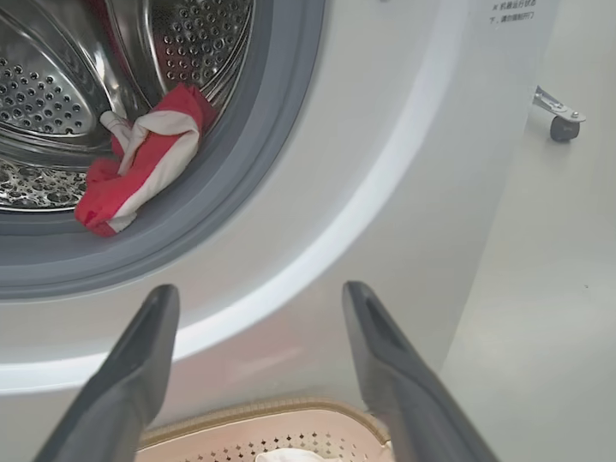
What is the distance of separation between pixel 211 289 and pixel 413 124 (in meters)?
0.171

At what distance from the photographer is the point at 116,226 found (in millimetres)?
253

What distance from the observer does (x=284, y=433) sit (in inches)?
14.51

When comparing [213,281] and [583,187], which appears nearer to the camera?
[213,281]

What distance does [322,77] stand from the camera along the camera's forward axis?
22.1 cm

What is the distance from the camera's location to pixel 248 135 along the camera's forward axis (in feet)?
0.738

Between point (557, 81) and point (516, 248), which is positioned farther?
point (557, 81)

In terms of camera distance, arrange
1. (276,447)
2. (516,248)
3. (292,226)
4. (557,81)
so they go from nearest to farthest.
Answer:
(292,226), (276,447), (516,248), (557,81)

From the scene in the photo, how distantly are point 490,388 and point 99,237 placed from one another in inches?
18.68

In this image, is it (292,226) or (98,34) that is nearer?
(292,226)

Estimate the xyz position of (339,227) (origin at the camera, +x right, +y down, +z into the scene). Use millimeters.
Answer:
(21, -1, 281)

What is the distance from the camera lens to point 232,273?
0.290 meters

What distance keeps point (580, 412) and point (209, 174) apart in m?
0.504

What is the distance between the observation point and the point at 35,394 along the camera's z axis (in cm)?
27.2

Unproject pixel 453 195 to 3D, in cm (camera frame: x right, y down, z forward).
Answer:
(9.5, -2.3, 28.9)

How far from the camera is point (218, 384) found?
0.338 metres

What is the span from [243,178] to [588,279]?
2.008 ft

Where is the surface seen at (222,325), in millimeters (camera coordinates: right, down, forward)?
(-63, 70, 302)

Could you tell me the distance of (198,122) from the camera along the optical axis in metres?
0.269

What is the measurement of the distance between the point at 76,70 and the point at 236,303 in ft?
1.068

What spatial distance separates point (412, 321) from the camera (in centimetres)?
38.2

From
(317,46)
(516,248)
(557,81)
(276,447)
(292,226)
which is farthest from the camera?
(557,81)

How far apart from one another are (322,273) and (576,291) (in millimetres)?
506
